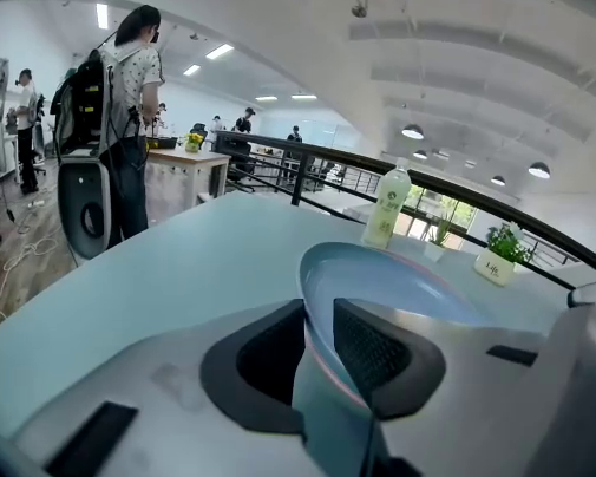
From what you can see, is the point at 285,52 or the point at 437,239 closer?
the point at 437,239

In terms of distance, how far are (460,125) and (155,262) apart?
6.077 m

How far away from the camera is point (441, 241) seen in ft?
1.278

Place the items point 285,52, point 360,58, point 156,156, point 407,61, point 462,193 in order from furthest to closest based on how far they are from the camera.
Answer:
1. point 360,58
2. point 407,61
3. point 285,52
4. point 156,156
5. point 462,193

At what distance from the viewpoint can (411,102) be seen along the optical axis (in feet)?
10.674

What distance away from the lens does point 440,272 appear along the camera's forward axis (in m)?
0.363

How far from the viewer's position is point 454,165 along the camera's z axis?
4.153 m

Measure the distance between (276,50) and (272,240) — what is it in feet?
9.440

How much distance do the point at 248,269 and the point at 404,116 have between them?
5.982 m

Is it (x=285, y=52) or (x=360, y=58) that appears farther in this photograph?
(x=360, y=58)

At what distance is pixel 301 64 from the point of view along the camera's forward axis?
202.6 centimetres

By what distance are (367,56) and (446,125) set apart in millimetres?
2976

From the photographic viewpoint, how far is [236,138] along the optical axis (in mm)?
1809

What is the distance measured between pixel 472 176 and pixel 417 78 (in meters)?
3.662

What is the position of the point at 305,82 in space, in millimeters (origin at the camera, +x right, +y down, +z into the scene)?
(67, -2569, 2305)

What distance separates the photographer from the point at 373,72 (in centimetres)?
283.4

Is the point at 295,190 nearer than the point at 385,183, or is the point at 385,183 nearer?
the point at 385,183

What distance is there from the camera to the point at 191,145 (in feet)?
4.339

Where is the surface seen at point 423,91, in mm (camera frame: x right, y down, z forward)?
(2863, -3342, 2717)

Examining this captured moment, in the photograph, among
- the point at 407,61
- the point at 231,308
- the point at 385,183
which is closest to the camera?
the point at 231,308

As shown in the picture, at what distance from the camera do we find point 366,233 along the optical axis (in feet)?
1.281

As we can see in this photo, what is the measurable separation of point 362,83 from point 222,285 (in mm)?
4857

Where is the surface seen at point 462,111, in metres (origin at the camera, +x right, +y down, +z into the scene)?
(3.922, -2.950, 2.609)
